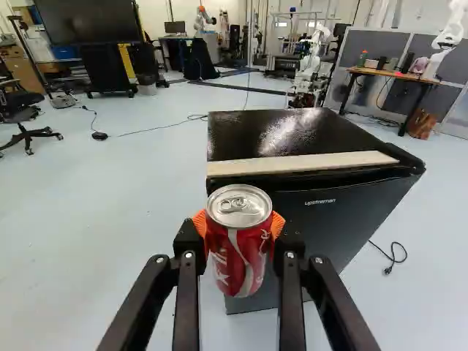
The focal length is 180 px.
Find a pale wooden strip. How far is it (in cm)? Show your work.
Location: (358, 159)
Edges: (208, 169), (391, 157)
Apparent size = √((391 − 208)² + (169 − 157)²) = 183 px
True size ≈ 42.0 cm
Distance from the camera = focal length × true size / apparent size = 180 × 42.0 / 183 = 41.3 cm
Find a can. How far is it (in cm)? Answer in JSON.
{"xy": [236, 261], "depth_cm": 14.8}
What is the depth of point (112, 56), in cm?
328.8
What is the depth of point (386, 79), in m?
2.601
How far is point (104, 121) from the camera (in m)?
2.657
